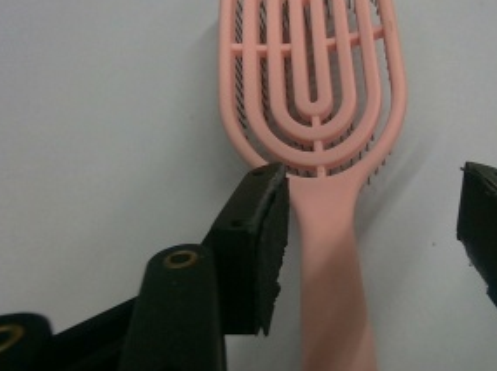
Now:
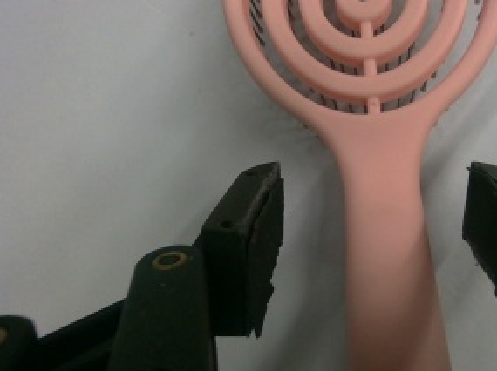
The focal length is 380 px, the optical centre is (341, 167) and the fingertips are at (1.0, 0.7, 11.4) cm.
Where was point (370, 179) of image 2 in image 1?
[318, 222]
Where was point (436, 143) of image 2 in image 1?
[372, 198]
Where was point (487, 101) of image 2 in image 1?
[408, 167]
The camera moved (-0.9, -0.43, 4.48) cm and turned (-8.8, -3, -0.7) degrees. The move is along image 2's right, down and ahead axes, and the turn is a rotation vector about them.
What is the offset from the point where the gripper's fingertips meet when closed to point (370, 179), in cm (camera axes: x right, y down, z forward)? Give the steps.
Same point in image 1: (318, 222)
Lens distortion: small
Corrected for the turn = (318, 222) rotated by (8.8, 3, 0.7) degrees = (338, 163)
Disparity in x = 338 - 370 = -32 px
Pixels from centre = 338 - 341 = -3 px
Depth = (focal length * move right - pixels from centre * move ahead) / disparity = (380 * (-0.9) - (-3) * 4.48) / (-32) = (-342 - (-13.44)) / (-32) = -328.56 / (-32) = 10.3 cm
Right of the camera = (x - centre x) * depth / focal length = (370 - 341) * 10.3 / 380 = 0.8 cm
Down from the camera = (y - centre y) * depth / focal length = (179 - 167) * 10.3 / 380 = 0.3 cm
Offset = (right, down, depth) - fingertips = (0.8, 0.3, 10.3) - (1.0, 0.7, 11.4) = (-0.2, -0.4, -1.1) cm
Between the fingers? yes
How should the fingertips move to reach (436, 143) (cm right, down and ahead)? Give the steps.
Same point in image 1: (372, 198)
Lens distortion: small
Corrected for the turn = (372, 198) rotated by (8.8, 3, 0.7) degrees = (392, 140)
Disparity in x = 392 - 436 = -44 px
Pixels from centre = 392 - 341 = 51 px
Depth = (focal length * move right - pixels from centre * move ahead) / disparity = (380 * (-0.9) - 51 * 4.48) / (-44) = (-342 - 228.48) / (-44) = -570.48 / (-44) = 13.0 cm
Right of the camera = (x - centre x) * depth / focal length = (436 - 341) * 13.0 / 380 = 3.2 cm
Down from the camera = (y - centre y) * depth / focal length = (143 - 167) * 13.0 / 380 = -0.8 cm
Offset = (right, down, depth) - fingertips = (3.2, -0.8, 13.0) - (1.0, 0.7, 11.4) = (2.2, -1.5, 1.6) cm
Between the fingers? no
